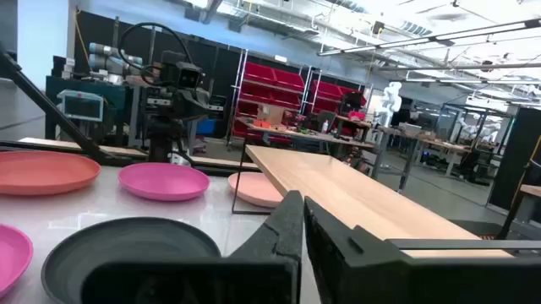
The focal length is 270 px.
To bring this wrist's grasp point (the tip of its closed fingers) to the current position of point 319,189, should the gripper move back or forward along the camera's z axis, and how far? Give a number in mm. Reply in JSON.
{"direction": "forward", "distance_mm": 256}

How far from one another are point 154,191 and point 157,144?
17.0 cm

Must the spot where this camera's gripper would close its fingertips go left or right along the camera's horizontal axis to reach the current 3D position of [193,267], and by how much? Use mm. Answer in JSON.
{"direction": "left", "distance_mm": 21}

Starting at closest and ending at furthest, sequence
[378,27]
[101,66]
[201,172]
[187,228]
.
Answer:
[187,228] < [201,172] < [101,66] < [378,27]

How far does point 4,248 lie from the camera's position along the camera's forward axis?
320mm

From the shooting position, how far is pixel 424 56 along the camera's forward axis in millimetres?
4763

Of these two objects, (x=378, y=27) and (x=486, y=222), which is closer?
(x=486, y=222)

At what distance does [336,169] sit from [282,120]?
2.957 meters

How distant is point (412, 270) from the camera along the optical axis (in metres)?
0.035

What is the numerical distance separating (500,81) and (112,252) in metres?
6.149

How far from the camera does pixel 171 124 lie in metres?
0.684

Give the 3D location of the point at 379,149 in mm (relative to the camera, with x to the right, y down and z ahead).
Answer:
(1379, -50, 3460)

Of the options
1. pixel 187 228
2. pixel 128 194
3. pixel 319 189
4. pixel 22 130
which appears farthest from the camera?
pixel 22 130

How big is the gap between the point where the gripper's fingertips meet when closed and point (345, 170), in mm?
413

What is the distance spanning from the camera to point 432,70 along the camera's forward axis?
4.907m

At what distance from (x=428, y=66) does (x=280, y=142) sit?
3498 mm

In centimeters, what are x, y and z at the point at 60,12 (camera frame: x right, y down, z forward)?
(-299.2, -199.8, 382.9)

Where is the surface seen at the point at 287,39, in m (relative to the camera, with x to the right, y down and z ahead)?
(0.292, -2.027, 4.845)

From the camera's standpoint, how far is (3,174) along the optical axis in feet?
1.622

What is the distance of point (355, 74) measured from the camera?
5080 millimetres

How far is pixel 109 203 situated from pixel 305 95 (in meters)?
4.159

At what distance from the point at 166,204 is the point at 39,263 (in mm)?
220

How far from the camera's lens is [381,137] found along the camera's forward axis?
137.68 inches

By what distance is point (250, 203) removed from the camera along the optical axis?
0.615 m

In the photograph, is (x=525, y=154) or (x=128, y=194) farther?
(x=525, y=154)

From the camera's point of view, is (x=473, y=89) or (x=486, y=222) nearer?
(x=486, y=222)

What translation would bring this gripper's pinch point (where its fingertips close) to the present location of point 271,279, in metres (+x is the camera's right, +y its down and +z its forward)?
(-0.010, -0.002, -0.074)
